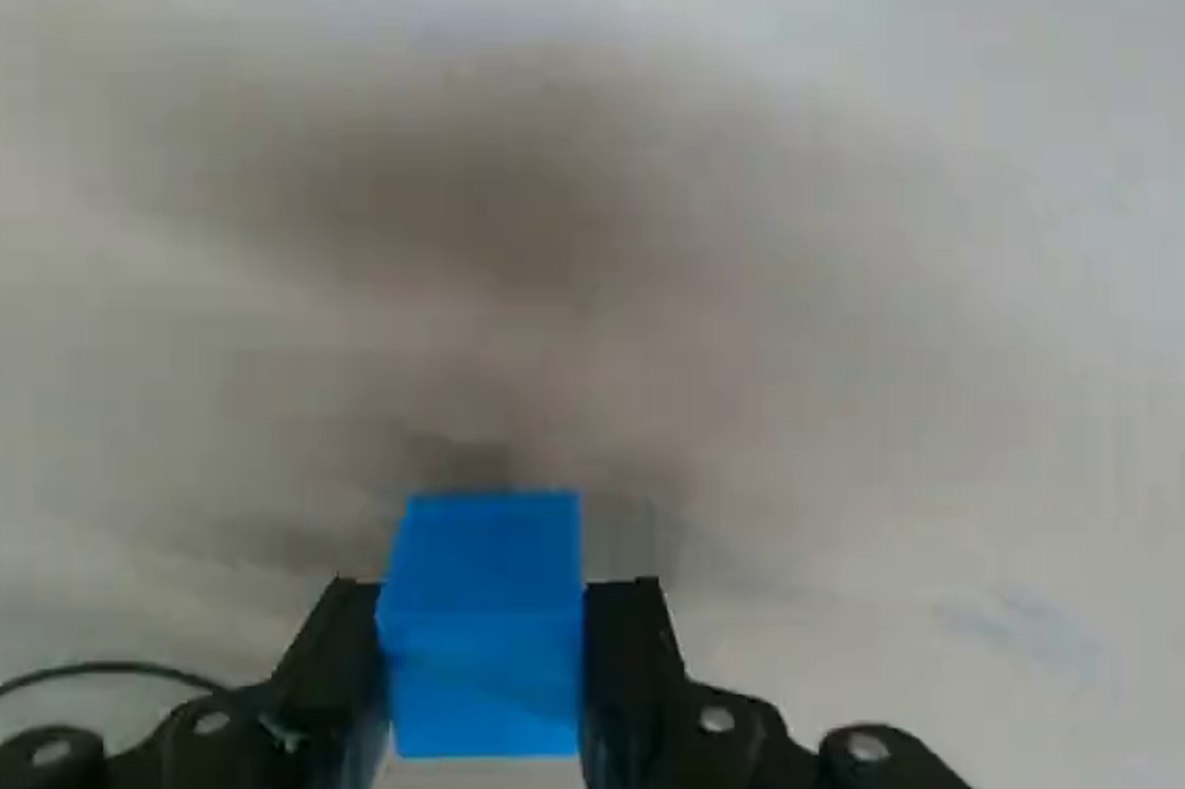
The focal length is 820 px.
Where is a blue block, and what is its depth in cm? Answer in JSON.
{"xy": [483, 592], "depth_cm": 12.6}
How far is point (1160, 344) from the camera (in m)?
0.169
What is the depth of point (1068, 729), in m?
0.213
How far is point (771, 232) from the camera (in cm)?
15.8
